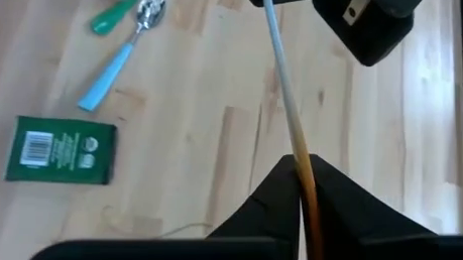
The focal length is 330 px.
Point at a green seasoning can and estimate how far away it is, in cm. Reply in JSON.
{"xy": [63, 149], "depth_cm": 29.4}
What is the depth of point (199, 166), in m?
0.367
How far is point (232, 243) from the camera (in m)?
0.036
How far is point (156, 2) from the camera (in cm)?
38.1
